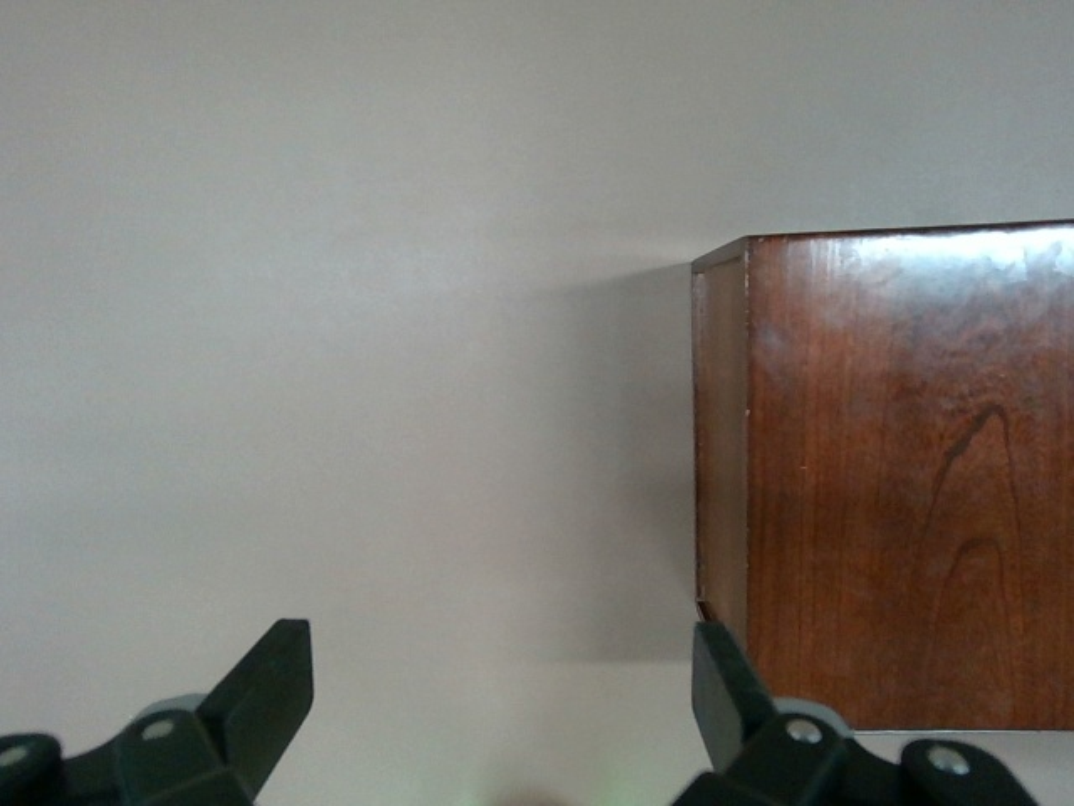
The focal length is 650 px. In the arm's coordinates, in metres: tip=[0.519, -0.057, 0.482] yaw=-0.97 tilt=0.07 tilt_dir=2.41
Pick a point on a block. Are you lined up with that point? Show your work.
Block: pixel (885, 370)
Going straight down, the gripper lands at: (565, 421)
Gap right in the image: about 0.214 m
Gap up in the image: about 0.056 m
Image right, in the arm's axes = (cos(yaw), sin(yaw)) = (cos(-0.97), sin(-0.97)) = (0.565, -0.825)
Image up, in the arm's axes = (-sin(yaw), cos(yaw)) = (0.825, 0.565)
Move = gap right * image right + gap up * image up = 0.214 * (0.565, -0.825) + 0.056 * (0.825, 0.565) = (0.167, -0.145) m
New position = tip + move = (0.519, -0.057) + (0.167, -0.145) = (0.686, -0.202) m
Length of the move = sqrt(0.167^2 + (-0.145)^2) = 0.221 m
Lined up (within 0.02 m)? 0.221 >= 0.02, so no
